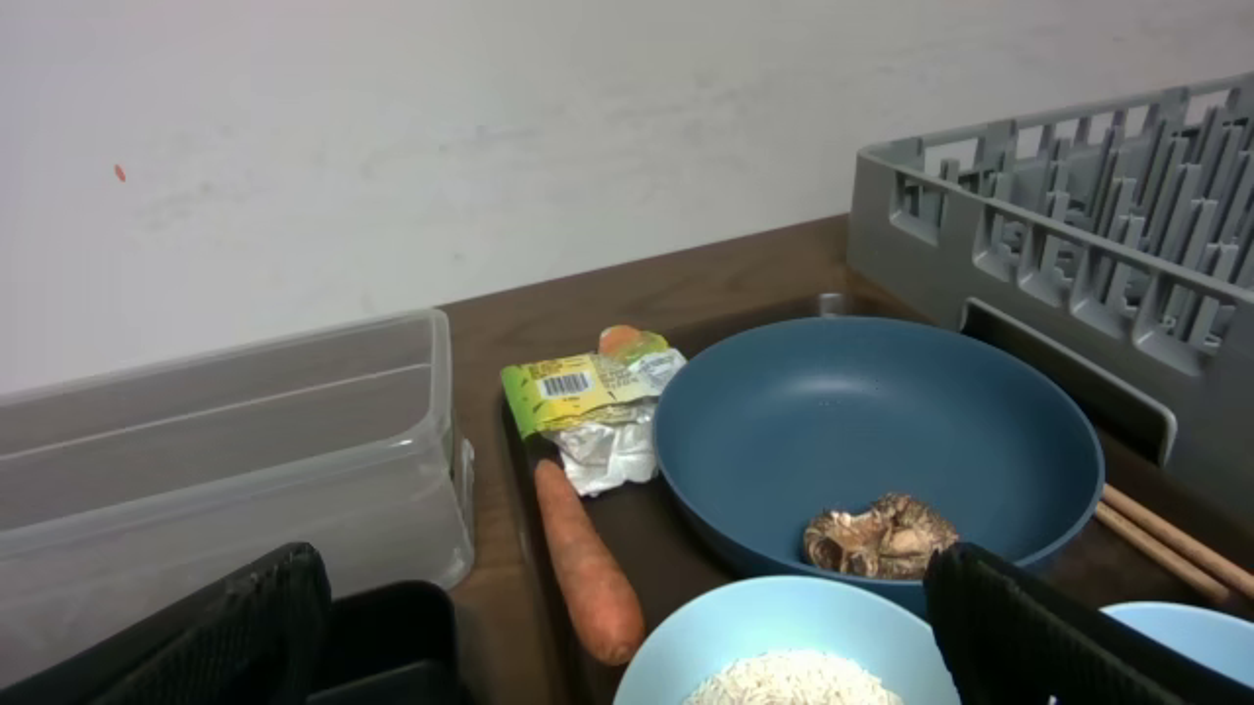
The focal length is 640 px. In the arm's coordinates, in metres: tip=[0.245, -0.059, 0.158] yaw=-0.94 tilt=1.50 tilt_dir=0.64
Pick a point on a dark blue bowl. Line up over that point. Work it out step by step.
Dark blue bowl: pixel (829, 412)
Going straight down, the gripper lands: below the image
Gap right in the image: about 0.102 m
Gap up in the image: about 0.247 m
Image right, in the arm's axes = (cos(yaw), sin(yaw)) = (cos(-0.94), sin(-0.94)) = (0.590, -0.808)
Image up, in the arm's axes = (-sin(yaw), cos(yaw)) = (0.808, 0.590)
Move = gap right * image right + gap up * image up = 0.102 * (0.590, -0.808) + 0.247 * (0.808, 0.590) = (0.260, 0.063) m
New position = tip + move = (0.245, -0.059) + (0.260, 0.063) = (0.505, 0.004) m
Length of the move = sqrt(0.260^2 + 0.063^2) = 0.268 m
Lined up already (within 0.02 m)? 0.268 >= 0.02, so no
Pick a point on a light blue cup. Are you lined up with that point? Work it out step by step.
Light blue cup: pixel (765, 615)
Going straight down, the gripper lands: below the image
Gap right in the image: about 0.037 m
Gap up in the image: about 0.089 m
Image right, in the arm's axes = (cos(yaw), sin(yaw)) = (cos(-0.94), sin(-0.94)) = (0.590, -0.808)
Image up, in the arm's axes = (-sin(yaw), cos(yaw)) = (0.808, 0.590)
Move = gap right * image right + gap up * image up = 0.037 * (0.590, -0.808) + 0.089 * (0.808, 0.590) = (0.094, 0.023) m
New position = tip + move = (0.245, -0.059) + (0.094, 0.023) = (0.339, -0.036) m
Length of the move = sqrt(0.094^2 + 0.023^2) = 0.097 m
Lined up (within 0.02 m)? 0.097 >= 0.02, so no
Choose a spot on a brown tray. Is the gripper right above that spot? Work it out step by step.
Brown tray: pixel (1104, 574)
Going straight down, the gripper lands: below the image
Gap right in the image: about 0.189 m
Gap up in the image: about 0.123 m
Image right, in the arm's axes = (cos(yaw), sin(yaw)) = (cos(-0.94), sin(-0.94)) = (0.590, -0.808)
Image up, in the arm's axes = (-sin(yaw), cos(yaw)) = (0.808, 0.590)
Move = gap right * image right + gap up * image up = 0.189 * (0.590, -0.808) + 0.123 * (0.808, 0.590) = (0.211, -0.080) m
New position = tip + move = (0.245, -0.059) + (0.211, -0.080) = (0.456, -0.139) m
Length of the move = sqrt(0.211^2 + (-0.080)^2) = 0.226 m
Lined up (within 0.02 m)? 0.226 >= 0.02, so no
